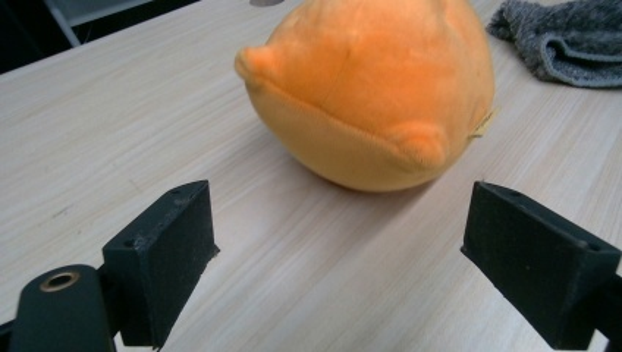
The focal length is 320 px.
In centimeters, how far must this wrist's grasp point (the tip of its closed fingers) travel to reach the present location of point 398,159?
3.7

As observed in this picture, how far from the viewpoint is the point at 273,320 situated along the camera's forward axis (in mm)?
153

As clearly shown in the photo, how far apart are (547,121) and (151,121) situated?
1.024ft

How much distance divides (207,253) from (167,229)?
0.82 inches

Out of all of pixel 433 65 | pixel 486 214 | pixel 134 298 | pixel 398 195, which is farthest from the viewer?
pixel 398 195

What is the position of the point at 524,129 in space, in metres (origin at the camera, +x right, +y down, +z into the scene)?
(0.155, -0.034, 0.229)

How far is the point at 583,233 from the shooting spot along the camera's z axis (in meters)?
0.066

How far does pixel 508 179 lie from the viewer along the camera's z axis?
200 mm

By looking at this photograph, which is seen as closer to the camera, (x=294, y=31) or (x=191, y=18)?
(x=294, y=31)

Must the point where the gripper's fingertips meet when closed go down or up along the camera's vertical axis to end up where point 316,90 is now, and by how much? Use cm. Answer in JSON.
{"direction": "up", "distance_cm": 4.5}

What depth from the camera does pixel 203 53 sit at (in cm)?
34.5

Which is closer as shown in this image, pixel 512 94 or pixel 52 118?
pixel 512 94

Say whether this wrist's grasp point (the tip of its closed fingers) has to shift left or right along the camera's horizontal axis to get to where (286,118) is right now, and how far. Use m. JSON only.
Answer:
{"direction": "left", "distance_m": 0.021}

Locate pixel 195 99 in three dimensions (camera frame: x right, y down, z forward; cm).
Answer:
(-10.4, -7.0, 28.7)

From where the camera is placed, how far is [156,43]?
373mm

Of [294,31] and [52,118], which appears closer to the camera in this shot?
[294,31]

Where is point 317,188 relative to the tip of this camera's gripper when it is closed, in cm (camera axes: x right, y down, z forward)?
(-0.5, 0.0, 9.3)

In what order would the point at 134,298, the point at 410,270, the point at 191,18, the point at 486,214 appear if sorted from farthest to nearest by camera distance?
1. the point at 191,18
2. the point at 410,270
3. the point at 486,214
4. the point at 134,298

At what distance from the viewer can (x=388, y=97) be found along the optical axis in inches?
5.22

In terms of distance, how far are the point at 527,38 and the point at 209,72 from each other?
0.299 metres

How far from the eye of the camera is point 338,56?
135 millimetres

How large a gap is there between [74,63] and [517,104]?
1.457 ft

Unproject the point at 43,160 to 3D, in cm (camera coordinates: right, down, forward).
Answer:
(-20.8, -1.2, 24.5)

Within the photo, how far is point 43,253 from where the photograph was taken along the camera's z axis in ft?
0.618

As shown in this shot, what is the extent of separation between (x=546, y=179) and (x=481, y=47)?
0.097 metres

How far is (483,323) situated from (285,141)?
12.9cm

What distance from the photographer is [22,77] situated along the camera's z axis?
339 millimetres
